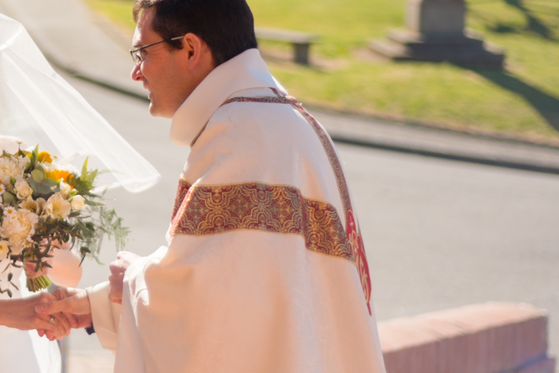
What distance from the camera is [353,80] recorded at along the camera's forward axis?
1841 cm

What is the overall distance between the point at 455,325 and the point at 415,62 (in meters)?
15.3

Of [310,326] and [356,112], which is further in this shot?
[356,112]

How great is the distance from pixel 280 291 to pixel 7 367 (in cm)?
110

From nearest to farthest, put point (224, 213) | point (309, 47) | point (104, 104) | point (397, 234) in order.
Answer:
point (224, 213) → point (397, 234) → point (104, 104) → point (309, 47)

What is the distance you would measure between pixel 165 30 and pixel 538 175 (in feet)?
41.4

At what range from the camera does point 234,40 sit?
2.66 meters

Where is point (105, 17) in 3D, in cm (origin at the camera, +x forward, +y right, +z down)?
(2162, -399, -386)

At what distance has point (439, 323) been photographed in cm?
508

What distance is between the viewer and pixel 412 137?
15.7m

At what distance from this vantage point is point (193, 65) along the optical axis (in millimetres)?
2669

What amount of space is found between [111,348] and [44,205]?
1.61 feet

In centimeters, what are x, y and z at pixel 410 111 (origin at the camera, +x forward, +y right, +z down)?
(1712, 236, -136)

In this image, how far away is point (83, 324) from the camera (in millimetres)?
2891

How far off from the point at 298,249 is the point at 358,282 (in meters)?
0.24

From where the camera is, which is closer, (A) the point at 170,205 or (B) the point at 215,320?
(B) the point at 215,320

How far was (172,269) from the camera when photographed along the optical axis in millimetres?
2502

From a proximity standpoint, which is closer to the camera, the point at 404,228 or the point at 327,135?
the point at 327,135

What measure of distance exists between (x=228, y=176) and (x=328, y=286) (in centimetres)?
42

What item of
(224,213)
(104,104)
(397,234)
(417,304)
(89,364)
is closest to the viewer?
(224,213)

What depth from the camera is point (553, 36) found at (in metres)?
23.3

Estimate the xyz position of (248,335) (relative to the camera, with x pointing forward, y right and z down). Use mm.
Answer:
(2489, -82, 396)

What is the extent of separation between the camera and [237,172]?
2.50 metres
